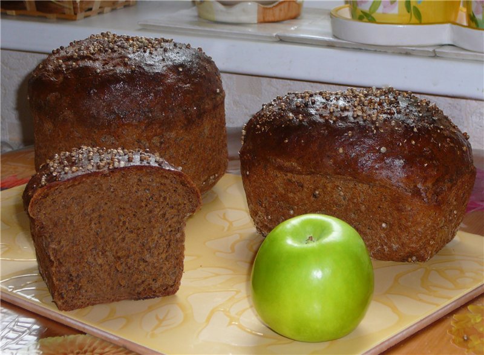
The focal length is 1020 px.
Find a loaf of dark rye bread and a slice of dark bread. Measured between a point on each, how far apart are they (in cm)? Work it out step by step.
Loaf of dark rye bread: at (360, 167), depth ~ 65.9 cm
Slice of dark bread: at (109, 225), depth ~ 64.5 cm
Difference in the image plane ~ 16.5 cm
Depth difference = 65.9 - 64.5 = 1.4 cm
Straight-line distance = sqrt(difference in the image plane**2 + depth difference**2) = sqrt(16.5**2 + 1.4**2) = 16.6 cm
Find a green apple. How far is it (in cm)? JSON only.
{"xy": [313, 278], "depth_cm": 59.2}
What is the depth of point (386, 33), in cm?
84.0
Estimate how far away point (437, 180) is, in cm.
65.9
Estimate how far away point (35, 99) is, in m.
0.750
